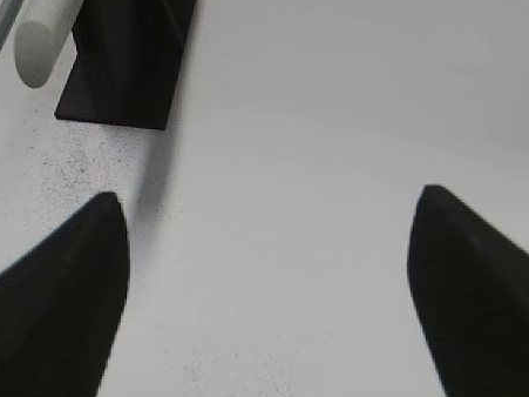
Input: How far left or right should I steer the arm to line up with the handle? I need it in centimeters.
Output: Left 9.8 cm.
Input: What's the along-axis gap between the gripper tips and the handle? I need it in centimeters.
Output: About 15.7 cm.
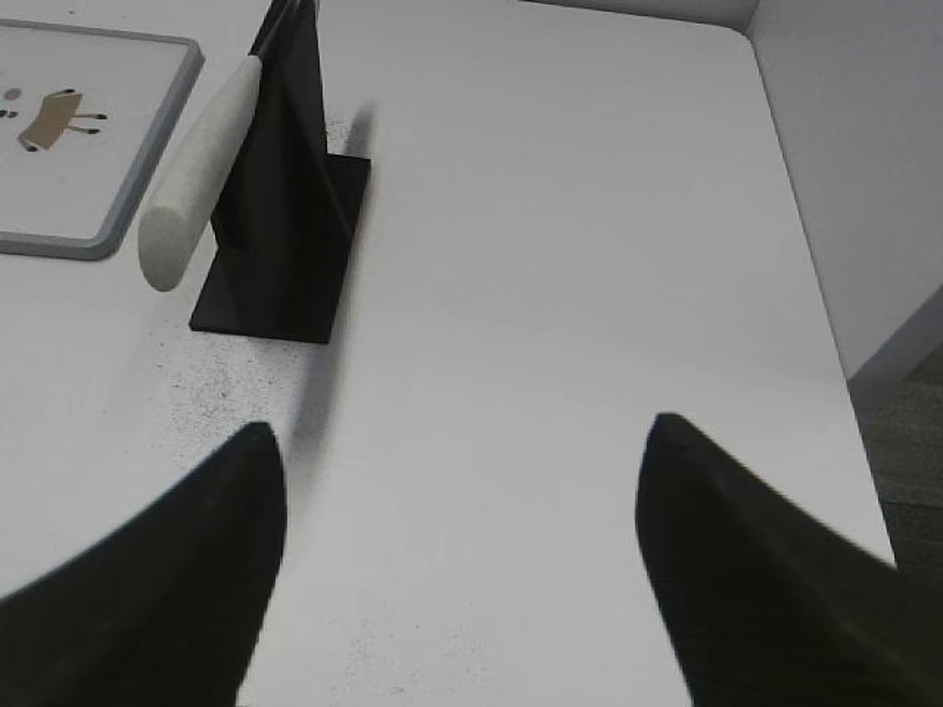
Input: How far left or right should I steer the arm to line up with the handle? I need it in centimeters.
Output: Left 10.0 cm.
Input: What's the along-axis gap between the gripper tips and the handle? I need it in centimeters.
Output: About 15.2 cm.
